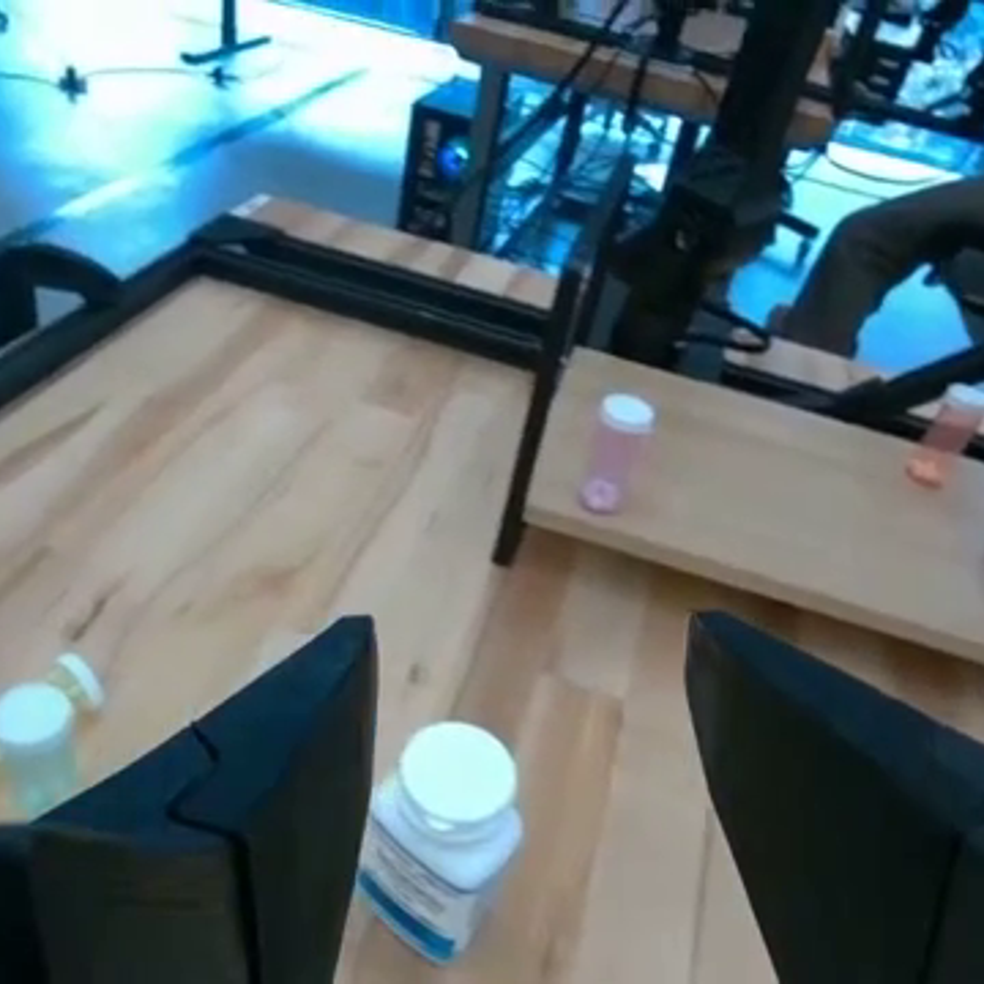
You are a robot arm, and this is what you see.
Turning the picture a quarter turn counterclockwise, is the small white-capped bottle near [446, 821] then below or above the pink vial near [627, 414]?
below

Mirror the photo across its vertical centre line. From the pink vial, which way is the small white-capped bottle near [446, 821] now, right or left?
right

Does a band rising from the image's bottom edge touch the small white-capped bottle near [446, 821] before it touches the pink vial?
yes

